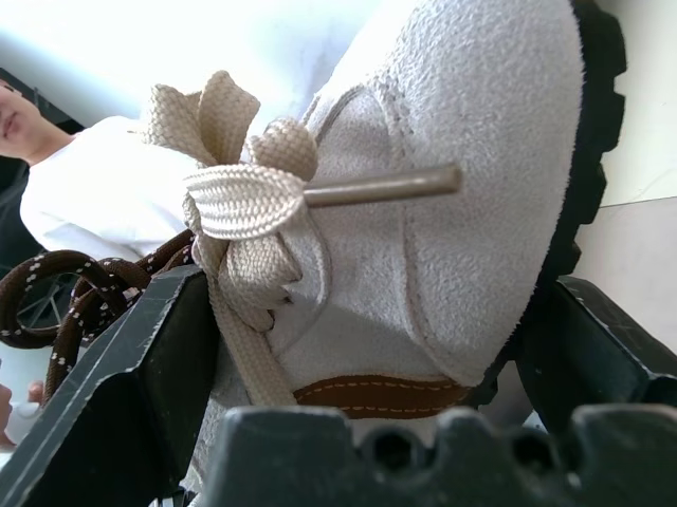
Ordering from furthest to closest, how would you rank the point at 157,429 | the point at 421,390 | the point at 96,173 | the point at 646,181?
the point at 96,173
the point at 646,181
the point at 421,390
the point at 157,429

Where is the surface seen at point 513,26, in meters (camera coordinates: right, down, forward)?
(0.027, -0.034, 0.064)

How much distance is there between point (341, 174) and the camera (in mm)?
74

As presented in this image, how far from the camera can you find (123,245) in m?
0.854

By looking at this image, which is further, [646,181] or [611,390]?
[646,181]

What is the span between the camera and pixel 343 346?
3.20 inches

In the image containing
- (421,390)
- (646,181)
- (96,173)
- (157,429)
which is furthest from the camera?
(96,173)

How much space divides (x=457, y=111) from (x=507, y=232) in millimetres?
21

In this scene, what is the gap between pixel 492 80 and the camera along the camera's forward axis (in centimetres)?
6.5

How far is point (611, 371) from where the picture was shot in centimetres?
6.6

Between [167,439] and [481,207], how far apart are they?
0.203ft

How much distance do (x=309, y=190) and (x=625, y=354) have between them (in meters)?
0.055

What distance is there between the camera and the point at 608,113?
74 millimetres

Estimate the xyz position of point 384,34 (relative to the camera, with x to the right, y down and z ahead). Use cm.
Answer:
(0.9, -3.8, 7.3)

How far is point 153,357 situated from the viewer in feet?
0.201

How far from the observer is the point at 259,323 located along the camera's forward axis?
8.4 cm

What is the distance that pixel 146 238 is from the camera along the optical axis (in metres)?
0.824

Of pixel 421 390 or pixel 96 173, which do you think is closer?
pixel 421 390

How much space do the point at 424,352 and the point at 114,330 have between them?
0.053 metres

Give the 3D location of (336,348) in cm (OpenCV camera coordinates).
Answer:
(0.0, 1.9, 8.2)

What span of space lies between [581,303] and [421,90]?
0.047 meters

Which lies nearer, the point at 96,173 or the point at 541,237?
the point at 541,237
